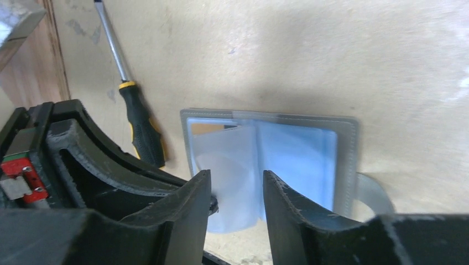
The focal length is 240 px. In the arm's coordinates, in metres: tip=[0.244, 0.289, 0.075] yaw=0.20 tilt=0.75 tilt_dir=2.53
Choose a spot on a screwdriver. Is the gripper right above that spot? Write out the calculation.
Screwdriver: pixel (147, 143)
Spot straight below the gripper: (275, 150)
Error right in the image ≈ -0.138 m
Error up in the image ≈ -0.014 m (measured parallel to the ground, though from here the point appears above the landing spot)
Image right, in the arm's axes = (cos(yaw), sin(yaw)) = (cos(0.20), sin(0.20)) = (0.980, 0.199)
Image up, in the arm's axes = (-sin(yaw), cos(yaw)) = (-0.199, 0.980)
Move = error right · image right + error up · image up = -0.138 · (0.980, 0.199) + (-0.014) · (-0.199, 0.980) = (-0.132, -0.041) m
Target = tip + move = (0.244, 0.289) + (-0.132, -0.041) = (0.112, 0.248) m
Distance to move = √((-0.132)² + (-0.041)²) = 0.138 m
Lined up (within 0.02 m)? 0.138 ≥ 0.02, so no
